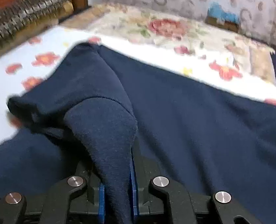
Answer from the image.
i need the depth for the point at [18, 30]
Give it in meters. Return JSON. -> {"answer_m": 0.363}
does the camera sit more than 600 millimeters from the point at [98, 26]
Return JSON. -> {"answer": true}
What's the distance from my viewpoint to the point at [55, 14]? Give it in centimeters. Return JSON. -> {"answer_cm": 44.1}
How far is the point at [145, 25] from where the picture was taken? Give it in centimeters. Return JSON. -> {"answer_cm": 116.1}
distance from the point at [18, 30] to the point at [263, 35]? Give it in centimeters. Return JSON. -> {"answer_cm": 202.9}
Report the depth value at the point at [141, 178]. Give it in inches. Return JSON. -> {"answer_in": 3.7}
